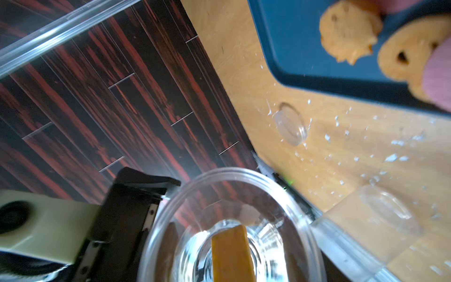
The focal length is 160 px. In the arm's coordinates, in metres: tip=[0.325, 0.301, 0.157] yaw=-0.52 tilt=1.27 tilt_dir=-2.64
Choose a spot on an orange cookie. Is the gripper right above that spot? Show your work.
Orange cookie: at (350, 21)
Going straight down, the gripper lands at: (403, 111)
Gap right in the image ~ -0.065 m
Gap up in the image ~ 0.010 m
Image right, in the arm's axes = (cos(yaw), sin(yaw)) = (cos(-0.52), sin(-0.52)) = (0.868, -0.497)
Image up, in the arm's axes = (-sin(yaw), cos(yaw)) = (0.497, 0.868)
Move = gap right * image right + gap up * image up = -0.065 * (0.868, -0.497) + 0.010 * (0.497, 0.868) = (-0.051, 0.041) m
New position = tip + move = (0.325, 0.301) + (-0.051, 0.041) = (0.274, 0.342) m
Distance to move = sqrt((-0.051)**2 + 0.041**2) = 0.065 m
Lined up (within 0.02 m)? 0.065 >= 0.02, so no
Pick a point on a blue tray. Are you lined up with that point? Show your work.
Blue tray: at (303, 67)
Going straight down, the gripper lands at: (403, 111)
Gap right in the image ~ -0.078 m
Gap up in the image ~ -0.068 m, after correcting for the viewing angle (in raw pixels, the point is above the landing spot)
Image right, in the arm's axes = (cos(yaw), sin(yaw)) = (cos(-0.52), sin(-0.52)) = (0.868, -0.497)
Image up, in the arm's axes = (-sin(yaw), cos(yaw)) = (0.497, 0.868)
Move = gap right * image right + gap up * image up = -0.078 * (0.868, -0.497) + (-0.068) * (0.497, 0.868) = (-0.102, -0.020) m
New position = tip + move = (0.325, 0.301) + (-0.102, -0.020) = (0.223, 0.281) m
Distance to move = sqrt((-0.102)**2 + (-0.020)**2) = 0.104 m
Lined up (within 0.02 m)? 0.104 >= 0.02, so no
